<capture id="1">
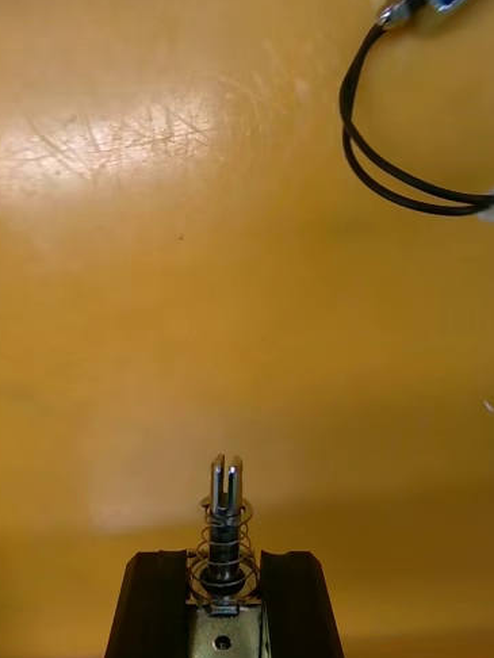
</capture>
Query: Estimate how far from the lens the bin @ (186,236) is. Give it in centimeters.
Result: About 13.2 cm
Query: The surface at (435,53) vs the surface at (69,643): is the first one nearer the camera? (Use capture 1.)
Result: Yes
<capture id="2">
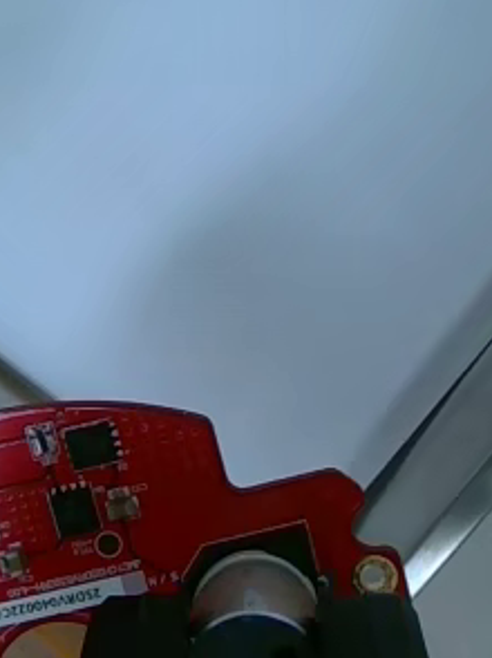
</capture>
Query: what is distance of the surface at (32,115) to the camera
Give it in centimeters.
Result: About 21.3 cm
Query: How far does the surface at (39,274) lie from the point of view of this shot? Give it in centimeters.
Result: About 22.4 cm
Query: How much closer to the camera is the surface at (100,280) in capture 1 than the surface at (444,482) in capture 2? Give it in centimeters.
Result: 9.5 cm
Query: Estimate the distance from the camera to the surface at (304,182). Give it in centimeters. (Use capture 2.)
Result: About 22.8 cm
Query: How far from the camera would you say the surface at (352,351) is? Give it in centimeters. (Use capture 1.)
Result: About 14.0 cm
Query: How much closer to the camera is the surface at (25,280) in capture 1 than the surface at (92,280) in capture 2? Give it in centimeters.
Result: 8.8 cm
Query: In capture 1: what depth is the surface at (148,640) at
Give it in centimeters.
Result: About 8.5 cm
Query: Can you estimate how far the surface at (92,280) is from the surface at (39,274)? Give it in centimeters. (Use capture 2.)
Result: About 1.4 cm
